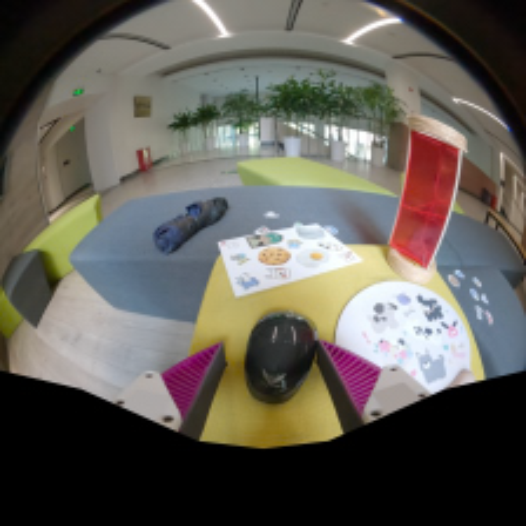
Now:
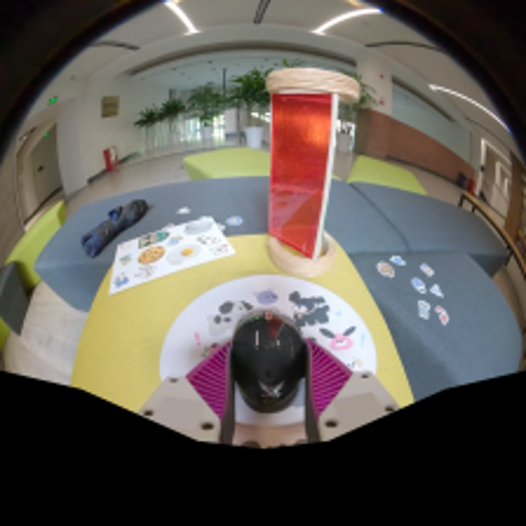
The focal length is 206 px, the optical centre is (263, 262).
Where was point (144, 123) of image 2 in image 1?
[177, 126]
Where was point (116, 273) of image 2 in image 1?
[234, 273]
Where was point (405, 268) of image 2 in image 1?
[464, 280]
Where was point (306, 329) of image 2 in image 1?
[434, 323]
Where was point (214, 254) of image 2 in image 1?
[345, 261]
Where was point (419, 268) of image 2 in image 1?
[472, 281]
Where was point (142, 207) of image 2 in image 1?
[223, 206]
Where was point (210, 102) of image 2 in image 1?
[245, 109]
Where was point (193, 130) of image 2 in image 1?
[227, 137]
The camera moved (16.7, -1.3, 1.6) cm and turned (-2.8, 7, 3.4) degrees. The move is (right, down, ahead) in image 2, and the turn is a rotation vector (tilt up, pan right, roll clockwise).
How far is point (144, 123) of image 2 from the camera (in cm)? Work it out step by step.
Same point in image 1: (177, 126)
Lens distortion: too large to triangulate
Estimated depth ≈ 411.1 cm
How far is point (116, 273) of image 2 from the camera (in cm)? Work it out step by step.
Same point in image 1: (234, 273)
Lens distortion: too large to triangulate
Estimated depth ≈ 27.6 cm
